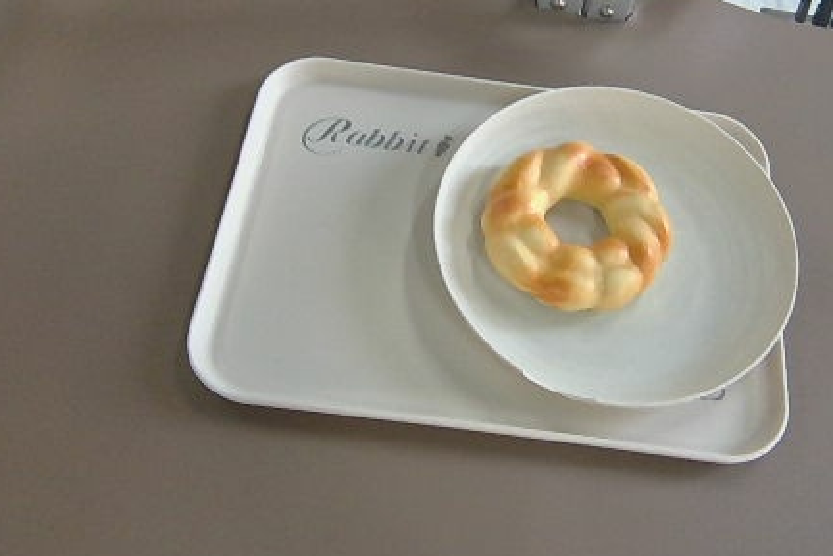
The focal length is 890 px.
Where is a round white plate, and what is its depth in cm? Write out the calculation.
Location: (710, 316)
Edge pixels: (489, 119), (743, 374)
Size in pixels = √((743 − 489)² + (374 − 119)²) = 360 px
Actual size ≈ 19.3 cm
Depth = focal length × actual size ÷ size in pixels = 890 × 19.3 ÷ 360 = 47.7 cm
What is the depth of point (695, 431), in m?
0.433
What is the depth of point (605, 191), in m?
0.484
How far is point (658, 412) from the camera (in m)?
0.437
